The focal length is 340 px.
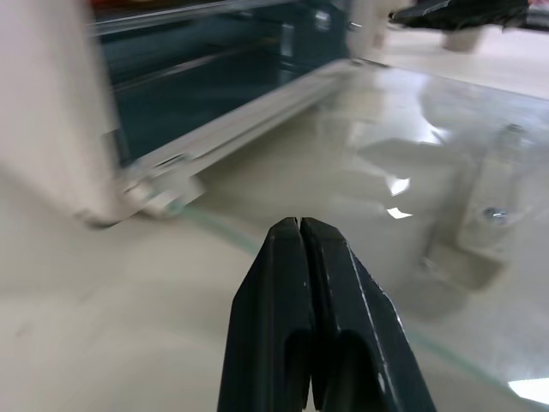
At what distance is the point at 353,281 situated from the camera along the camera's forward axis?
0.218 ft

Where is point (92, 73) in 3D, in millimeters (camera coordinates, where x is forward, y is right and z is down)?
(125, -68, -50)

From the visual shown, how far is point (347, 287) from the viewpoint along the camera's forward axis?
0.07 metres

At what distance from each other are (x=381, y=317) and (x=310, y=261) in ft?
0.06

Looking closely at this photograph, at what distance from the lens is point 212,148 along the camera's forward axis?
7.23 inches

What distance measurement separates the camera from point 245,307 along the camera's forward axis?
2.53 inches

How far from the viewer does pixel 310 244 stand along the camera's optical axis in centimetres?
7.6

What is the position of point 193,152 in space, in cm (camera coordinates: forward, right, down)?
(18.1, -4.3, -2.9)

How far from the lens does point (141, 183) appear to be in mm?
161

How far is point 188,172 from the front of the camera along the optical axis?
0.17m

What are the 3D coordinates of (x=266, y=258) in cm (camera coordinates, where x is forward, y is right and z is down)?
(7.2, -0.2, 1.1)

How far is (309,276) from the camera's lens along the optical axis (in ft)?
0.22

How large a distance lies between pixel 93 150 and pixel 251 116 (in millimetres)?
94

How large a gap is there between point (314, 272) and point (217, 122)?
13.4 centimetres

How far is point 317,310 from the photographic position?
6.3cm
